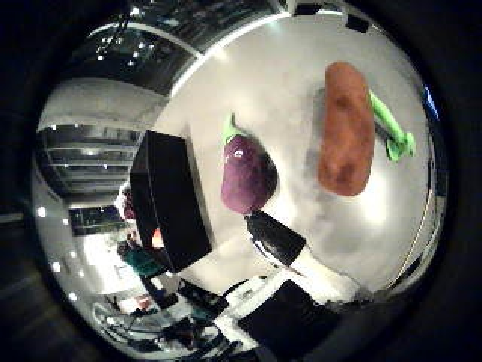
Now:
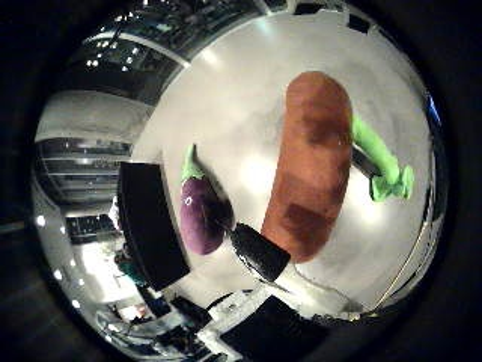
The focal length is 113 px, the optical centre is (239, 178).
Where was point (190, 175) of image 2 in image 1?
[236, 133]
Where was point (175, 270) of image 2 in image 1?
[199, 246]
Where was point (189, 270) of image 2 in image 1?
[211, 249]
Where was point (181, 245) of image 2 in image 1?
[205, 219]
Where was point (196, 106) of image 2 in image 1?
[232, 82]
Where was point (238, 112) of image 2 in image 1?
[278, 87]
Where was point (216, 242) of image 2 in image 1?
[265, 195]
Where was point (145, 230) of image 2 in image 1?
[169, 200]
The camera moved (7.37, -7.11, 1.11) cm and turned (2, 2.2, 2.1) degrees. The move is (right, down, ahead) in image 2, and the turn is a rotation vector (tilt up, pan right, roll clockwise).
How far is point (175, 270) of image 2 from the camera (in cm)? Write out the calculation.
Match in image 1: (199, 246)
Lens distortion: too large to triangulate
Depth by eye: about 25.1 cm
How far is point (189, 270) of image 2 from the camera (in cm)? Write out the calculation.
Match in image 1: (211, 249)
Lens distortion: too large to triangulate
Depth by eye: about 28.6 cm
